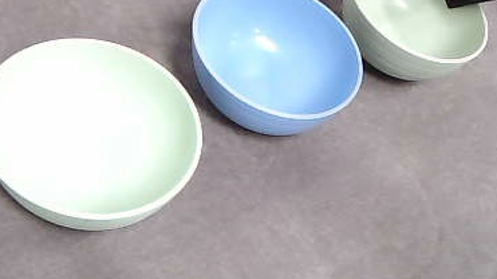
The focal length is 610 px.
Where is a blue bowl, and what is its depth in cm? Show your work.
Location: (276, 59)
Edges: (193, 57), (361, 57)
Size in the image = 361 − 193 = 168 px
True size ≈ 13.5 cm
Distance from the camera = focal length × true size ÷ size in the image = 610 × 13.5 ÷ 168 = 49.0 cm
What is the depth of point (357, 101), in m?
0.54
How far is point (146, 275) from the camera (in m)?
0.40
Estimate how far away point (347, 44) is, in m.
0.49
